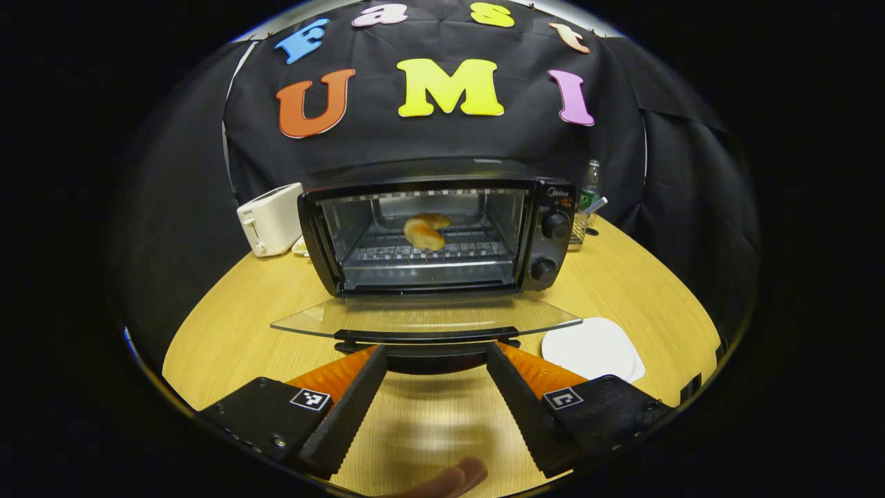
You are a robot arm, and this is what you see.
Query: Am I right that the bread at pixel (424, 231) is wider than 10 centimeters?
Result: no
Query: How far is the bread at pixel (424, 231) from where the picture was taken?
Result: Estimated at 32.2 centimeters.
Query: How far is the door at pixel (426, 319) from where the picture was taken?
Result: Depth: 28.8 centimeters.
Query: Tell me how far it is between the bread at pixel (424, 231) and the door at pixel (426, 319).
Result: Best guess: 14.4 centimeters.
